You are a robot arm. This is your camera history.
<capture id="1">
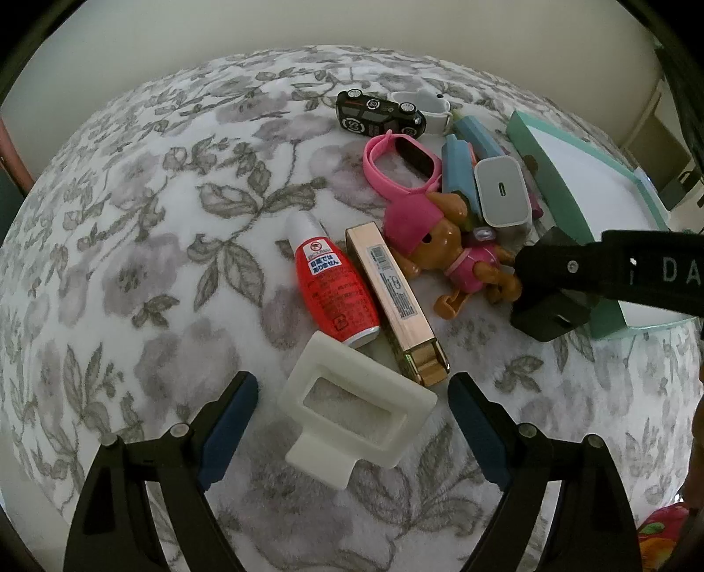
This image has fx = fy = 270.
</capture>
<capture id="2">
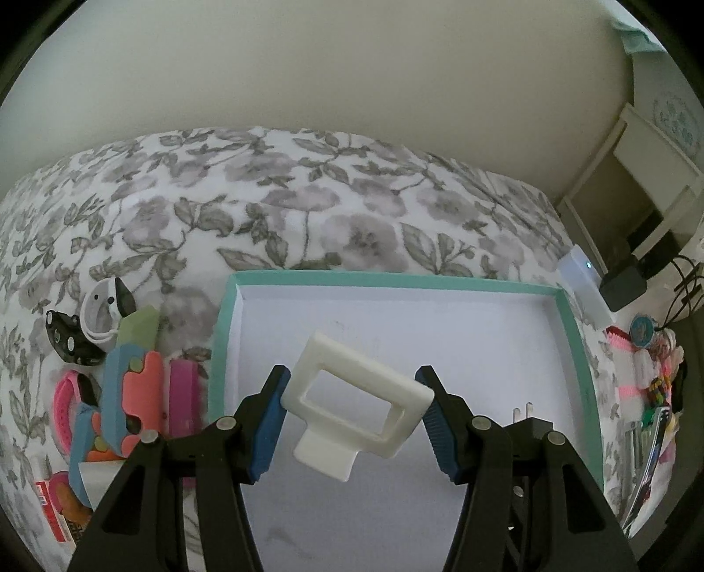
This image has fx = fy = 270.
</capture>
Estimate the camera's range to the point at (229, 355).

15.0 cm

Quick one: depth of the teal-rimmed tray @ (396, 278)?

17.7 cm

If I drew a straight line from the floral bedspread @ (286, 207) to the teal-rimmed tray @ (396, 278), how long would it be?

12.2 cm

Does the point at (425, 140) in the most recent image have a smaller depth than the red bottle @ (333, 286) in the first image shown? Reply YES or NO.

NO

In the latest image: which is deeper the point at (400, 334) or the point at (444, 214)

the point at (444, 214)

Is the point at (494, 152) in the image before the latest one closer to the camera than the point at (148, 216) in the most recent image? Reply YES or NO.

YES

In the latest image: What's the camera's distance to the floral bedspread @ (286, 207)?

22.6 cm

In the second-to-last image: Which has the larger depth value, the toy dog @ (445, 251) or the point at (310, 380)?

the toy dog @ (445, 251)

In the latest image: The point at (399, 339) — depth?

18.2 cm

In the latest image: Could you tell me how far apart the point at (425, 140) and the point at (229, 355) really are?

39.0 cm

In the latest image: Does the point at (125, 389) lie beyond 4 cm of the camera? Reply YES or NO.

YES

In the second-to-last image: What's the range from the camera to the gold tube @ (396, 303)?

11.1 cm

